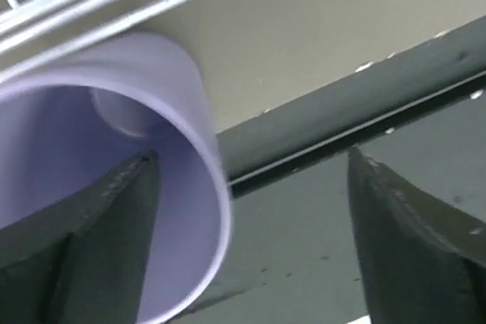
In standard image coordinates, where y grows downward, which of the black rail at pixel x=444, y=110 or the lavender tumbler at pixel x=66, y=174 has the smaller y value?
The black rail.
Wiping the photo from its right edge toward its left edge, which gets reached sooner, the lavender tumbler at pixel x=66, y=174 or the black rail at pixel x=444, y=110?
The black rail.
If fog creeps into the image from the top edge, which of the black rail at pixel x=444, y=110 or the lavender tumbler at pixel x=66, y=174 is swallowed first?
The black rail.
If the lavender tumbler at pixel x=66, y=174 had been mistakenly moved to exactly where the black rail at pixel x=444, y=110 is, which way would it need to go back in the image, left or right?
Left.
